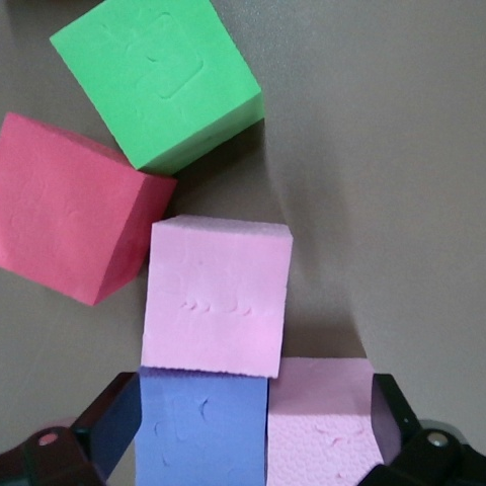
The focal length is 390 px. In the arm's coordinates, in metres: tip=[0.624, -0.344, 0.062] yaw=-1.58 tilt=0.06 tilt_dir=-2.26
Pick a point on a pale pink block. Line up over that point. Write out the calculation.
Pale pink block: at (321, 437)
Where the gripper would land: (256, 385)
Offset right in the image: about 0.029 m
Offset up in the image: about -0.026 m
Image right, in the arm's axes = (cos(yaw), sin(yaw)) = (cos(-1.58), sin(-1.58)) = (-0.009, -1.000)
Image up, in the arm's axes = (-sin(yaw), cos(yaw)) = (1.000, -0.009)
Move = offset right * image right + offset up * image up = 0.029 * (-0.009, -1.000) + (-0.026) * (1.000, -0.009) = (-0.026, -0.029) m
New position = tip + move = (0.624, -0.344) + (-0.026, -0.029) = (0.598, -0.373) m
Length of the move = sqrt((-0.026)^2 + (-0.029)^2) = 0.039 m
Lined up to begin with (within 0.02 m)? 0.039 >= 0.02, so no
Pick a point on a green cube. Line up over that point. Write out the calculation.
Green cube: at (163, 73)
Where the gripper would land: (256, 385)
Offset right in the image: about -0.033 m
Offset up in the image: about 0.132 m
Image right, in the arm's axes = (cos(yaw), sin(yaw)) = (cos(-1.58), sin(-1.58)) = (-0.009, -1.000)
Image up, in the arm's axes = (-sin(yaw), cos(yaw)) = (1.000, -0.009)
Move = offset right * image right + offset up * image up = -0.033 * (-0.009, -1.000) + 0.132 * (1.000, -0.009) = (0.132, 0.032) m
New position = tip + move = (0.624, -0.344) + (0.132, 0.032) = (0.756, -0.312) m
Length of the move = sqrt(0.132^2 + 0.032^2) = 0.136 m
Lined up to begin with (within 0.02 m)? 0.136 >= 0.02, so no
